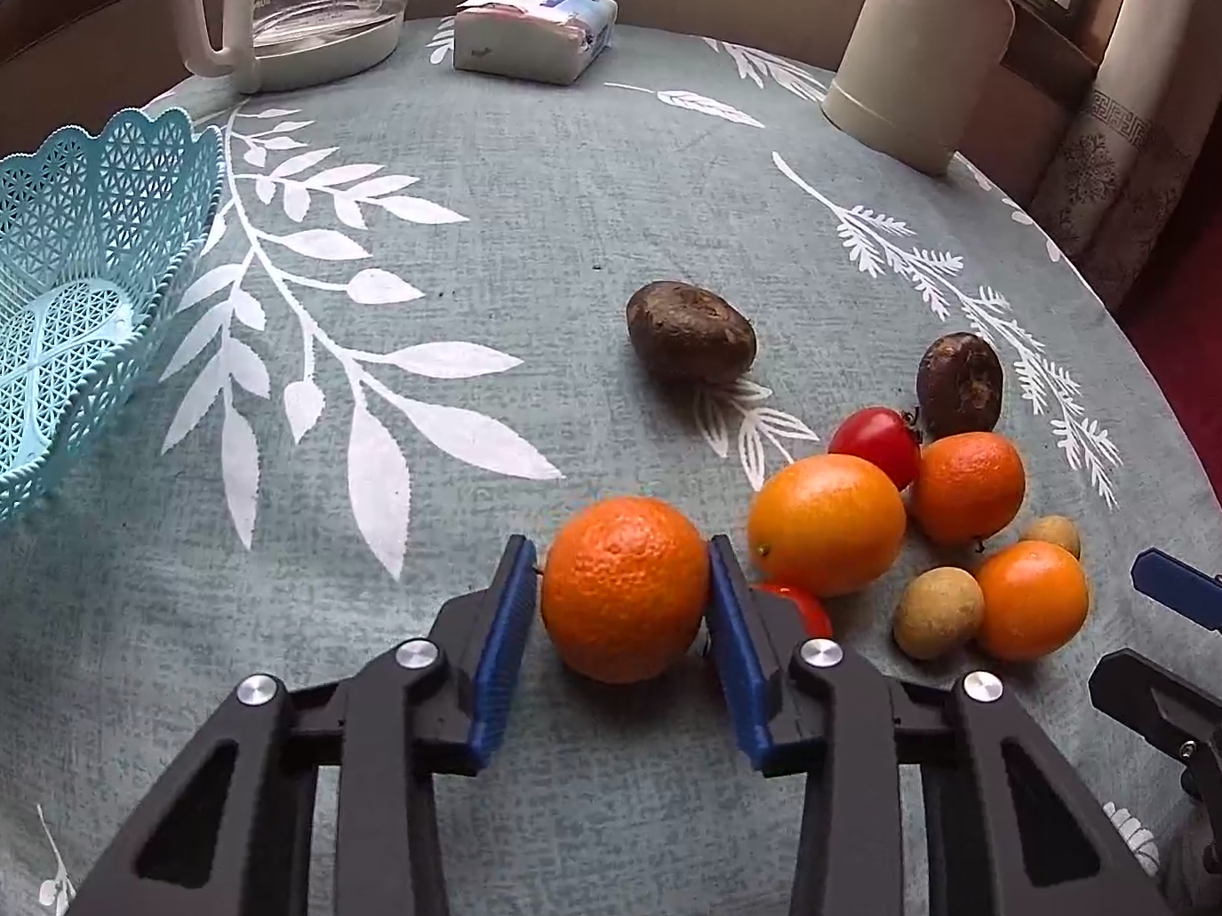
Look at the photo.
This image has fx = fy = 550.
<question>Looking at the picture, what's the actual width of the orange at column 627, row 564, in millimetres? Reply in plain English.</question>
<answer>The width of the orange at column 627, row 564 is 33 mm.</answer>
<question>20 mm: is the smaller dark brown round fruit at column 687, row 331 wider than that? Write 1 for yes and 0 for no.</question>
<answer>1</answer>
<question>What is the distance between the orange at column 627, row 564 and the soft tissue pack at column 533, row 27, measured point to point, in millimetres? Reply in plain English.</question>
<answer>The Euclidean distance from the orange at column 627, row 564 to the soft tissue pack at column 533, row 27 measures 350 mm.</answer>
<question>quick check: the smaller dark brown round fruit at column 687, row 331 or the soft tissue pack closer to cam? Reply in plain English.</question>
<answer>Comparing how far the smaller dark brown round fruit at column 687, row 331 and the soft tissue pack are from the camera, the nearer is the smaller dark brown round fruit.</answer>
